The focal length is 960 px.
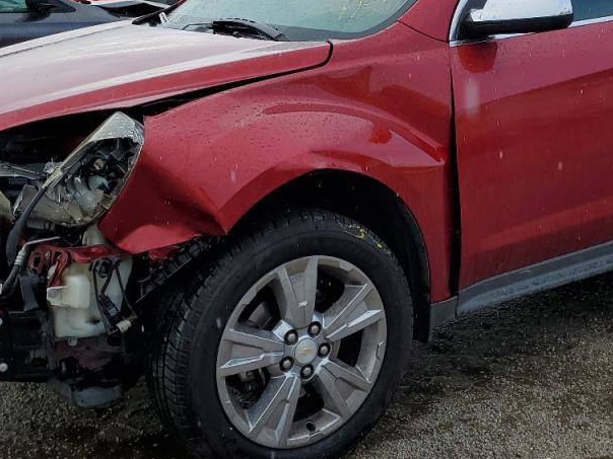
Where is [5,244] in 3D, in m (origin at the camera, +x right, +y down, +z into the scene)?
(-0.83, 0.04, 2.77)

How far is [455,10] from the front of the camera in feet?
10.0

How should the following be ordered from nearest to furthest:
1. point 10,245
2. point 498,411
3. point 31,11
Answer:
1. point 10,245
2. point 498,411
3. point 31,11

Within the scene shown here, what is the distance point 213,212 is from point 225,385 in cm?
51

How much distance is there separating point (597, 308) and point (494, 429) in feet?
4.00

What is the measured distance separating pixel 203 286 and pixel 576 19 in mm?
1656

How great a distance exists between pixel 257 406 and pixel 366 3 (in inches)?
53.0

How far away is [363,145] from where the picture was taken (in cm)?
284

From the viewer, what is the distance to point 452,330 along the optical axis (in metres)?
4.03

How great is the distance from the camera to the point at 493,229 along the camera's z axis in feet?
10.4

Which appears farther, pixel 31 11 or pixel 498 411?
pixel 31 11

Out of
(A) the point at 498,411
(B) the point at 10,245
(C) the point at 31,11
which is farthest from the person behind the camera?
(C) the point at 31,11

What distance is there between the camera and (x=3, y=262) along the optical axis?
2.76 metres

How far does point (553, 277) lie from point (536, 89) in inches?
27.5

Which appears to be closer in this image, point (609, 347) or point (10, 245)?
point (10, 245)

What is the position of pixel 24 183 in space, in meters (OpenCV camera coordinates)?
(-0.75, -0.13, 2.67)

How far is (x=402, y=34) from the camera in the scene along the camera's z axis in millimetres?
2973

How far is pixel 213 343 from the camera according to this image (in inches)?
105

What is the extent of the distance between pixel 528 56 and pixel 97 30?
1730mm

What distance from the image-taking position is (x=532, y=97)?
3130 millimetres

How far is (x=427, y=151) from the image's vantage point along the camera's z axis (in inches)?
117

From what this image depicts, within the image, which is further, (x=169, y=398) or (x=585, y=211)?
(x=585, y=211)

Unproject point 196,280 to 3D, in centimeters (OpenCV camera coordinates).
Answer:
(-30, 14, 267)
